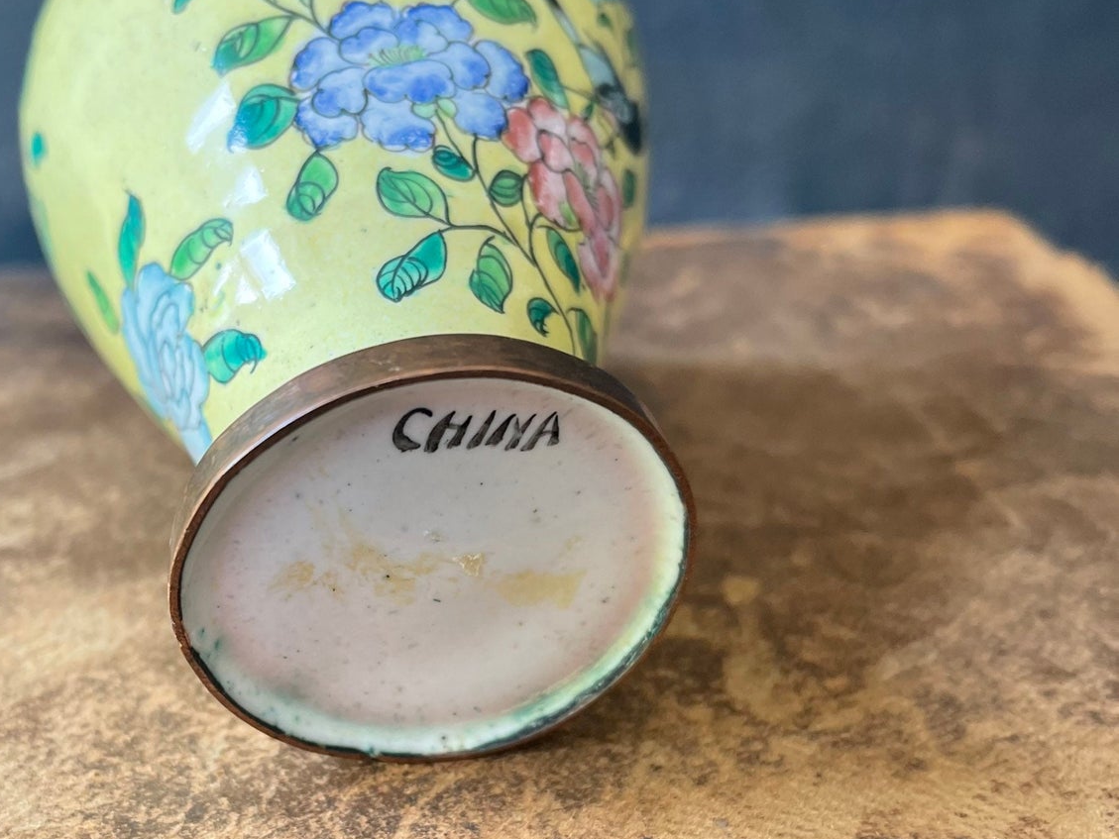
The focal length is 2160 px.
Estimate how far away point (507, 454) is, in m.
0.192
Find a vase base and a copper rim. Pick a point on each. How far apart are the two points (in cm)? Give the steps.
Vase base: pixel (430, 547), depth ~ 19.6 cm
Copper rim: pixel (369, 382), depth ~ 18.1 cm
Difference in the image plane ~ 1.4 cm
Depth difference = 19.6 - 18.1 = 1.5 cm
Total distance = sqrt(difference in the image plane**2 + depth difference**2) = sqrt(1.4**2 + 1.5**2) = 2.1 cm
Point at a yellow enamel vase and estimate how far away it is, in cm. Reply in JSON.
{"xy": [365, 271], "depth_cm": 19.5}
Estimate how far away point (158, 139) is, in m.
0.211
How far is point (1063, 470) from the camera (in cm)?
25.5
